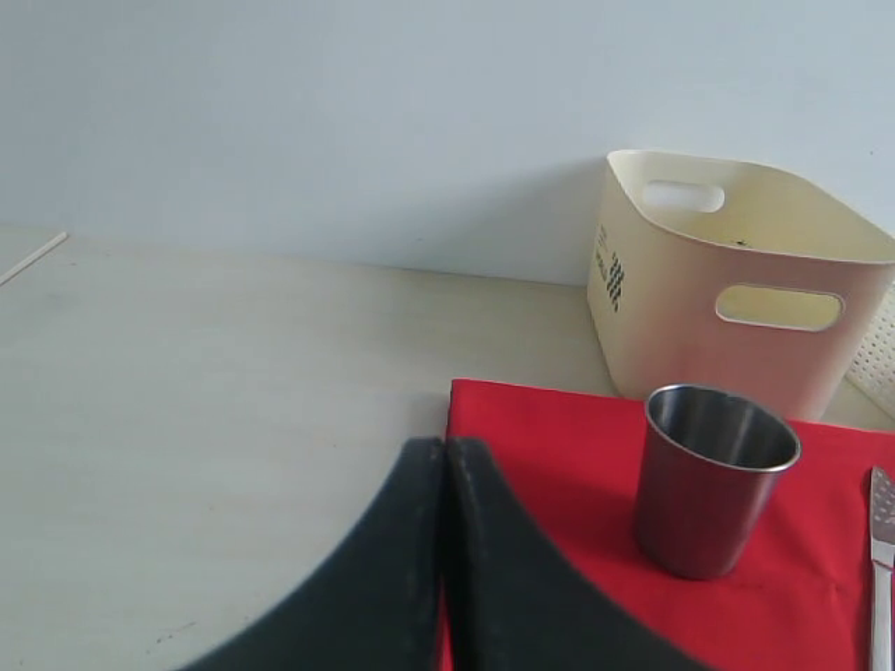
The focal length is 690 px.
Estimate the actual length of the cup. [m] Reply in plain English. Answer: The length of the cup is about 0.099 metres.
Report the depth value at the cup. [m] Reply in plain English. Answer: The photo places the cup at a depth of 0.329 metres.
